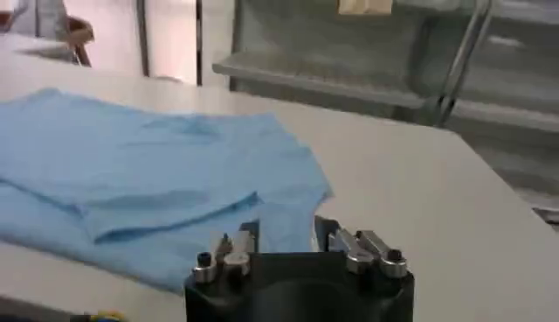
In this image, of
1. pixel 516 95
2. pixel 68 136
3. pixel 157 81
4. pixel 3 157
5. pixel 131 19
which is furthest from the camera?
pixel 131 19

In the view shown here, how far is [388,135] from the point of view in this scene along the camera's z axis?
618mm

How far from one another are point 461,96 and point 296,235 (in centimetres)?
151.0

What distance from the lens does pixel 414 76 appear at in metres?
1.433

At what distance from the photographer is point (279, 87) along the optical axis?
1.597 m

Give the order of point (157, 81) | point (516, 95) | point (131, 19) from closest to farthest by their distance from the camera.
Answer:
point (157, 81) → point (516, 95) → point (131, 19)

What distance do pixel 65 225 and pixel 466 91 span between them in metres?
1.676

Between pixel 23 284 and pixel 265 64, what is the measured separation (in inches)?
50.35

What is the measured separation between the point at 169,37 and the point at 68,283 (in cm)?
192.4

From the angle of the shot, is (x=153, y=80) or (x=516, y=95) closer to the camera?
(x=153, y=80)

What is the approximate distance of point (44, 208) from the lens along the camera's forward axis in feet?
1.001

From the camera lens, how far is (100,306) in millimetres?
223

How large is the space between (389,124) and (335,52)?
3.143 ft

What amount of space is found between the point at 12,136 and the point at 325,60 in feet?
4.492

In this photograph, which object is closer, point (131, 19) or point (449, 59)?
point (449, 59)

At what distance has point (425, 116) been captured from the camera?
3.889 ft

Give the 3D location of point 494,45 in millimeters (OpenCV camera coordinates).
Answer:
(983, -561, 1327)

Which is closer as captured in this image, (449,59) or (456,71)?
(456,71)

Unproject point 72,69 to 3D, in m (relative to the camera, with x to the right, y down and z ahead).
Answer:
(-0.541, -0.248, 0.733)

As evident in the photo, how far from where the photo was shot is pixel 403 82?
1415 mm

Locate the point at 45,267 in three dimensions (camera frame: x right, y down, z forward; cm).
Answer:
(-20.4, 8.6, 24.6)

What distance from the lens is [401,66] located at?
58.05 inches

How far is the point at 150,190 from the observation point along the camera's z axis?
0.349m
